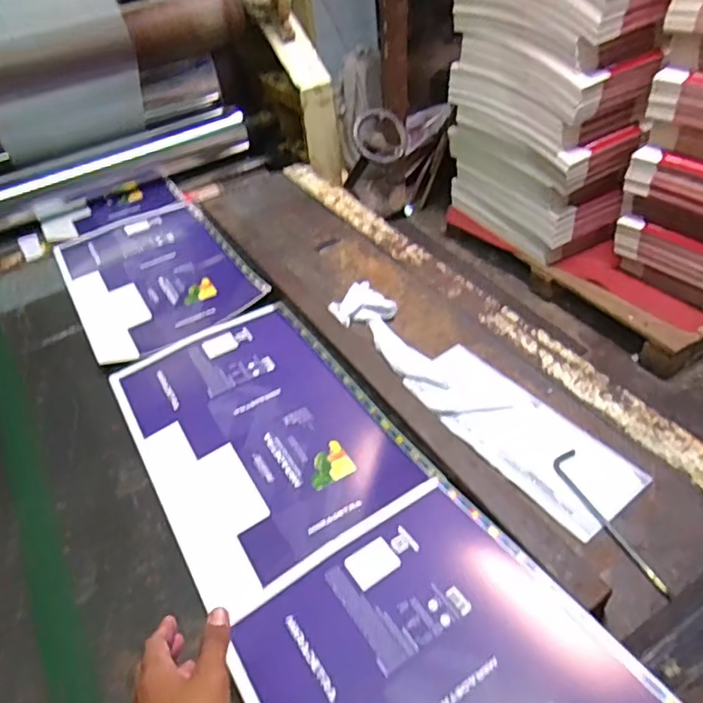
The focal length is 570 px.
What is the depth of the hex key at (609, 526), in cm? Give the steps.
Endpoints: (566, 452), (667, 600)
Actual size ~ 19.3 cm
Size in pixels = sqrt((667 - 566)**2 + (600 - 452)**2) = 179 px
Distance from the camera = focal length * actual size / size in pixels = 570 * 19.3 / 179 = 61.5 cm
